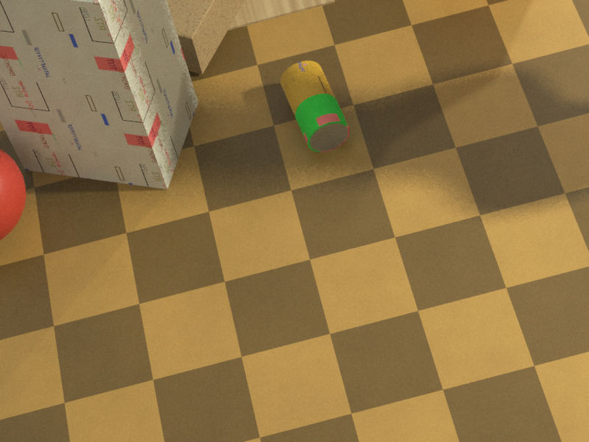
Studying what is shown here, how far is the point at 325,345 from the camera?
0.760 m

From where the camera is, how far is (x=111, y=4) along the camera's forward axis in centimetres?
71.1

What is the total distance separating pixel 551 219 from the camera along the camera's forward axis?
784mm

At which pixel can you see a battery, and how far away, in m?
(314, 106), 0.817 m

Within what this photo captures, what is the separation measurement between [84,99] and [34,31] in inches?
2.20

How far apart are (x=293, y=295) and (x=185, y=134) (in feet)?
0.430

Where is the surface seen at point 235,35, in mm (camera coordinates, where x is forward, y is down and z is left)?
(889, -116, 37)

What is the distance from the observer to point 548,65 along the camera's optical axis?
0.843 metres

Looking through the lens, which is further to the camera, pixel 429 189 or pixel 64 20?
pixel 429 189

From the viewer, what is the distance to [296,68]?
2.737ft

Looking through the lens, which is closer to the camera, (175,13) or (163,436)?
(163,436)

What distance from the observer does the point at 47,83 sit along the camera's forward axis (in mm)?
767

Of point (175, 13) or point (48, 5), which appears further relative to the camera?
point (175, 13)

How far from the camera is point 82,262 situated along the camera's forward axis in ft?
2.657

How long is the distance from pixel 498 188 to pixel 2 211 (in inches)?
10.93

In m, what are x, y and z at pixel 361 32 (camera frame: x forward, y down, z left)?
(0.876, -0.116, -0.042)

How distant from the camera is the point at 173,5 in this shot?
0.860 m

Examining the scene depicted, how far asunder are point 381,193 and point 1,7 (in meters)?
0.235
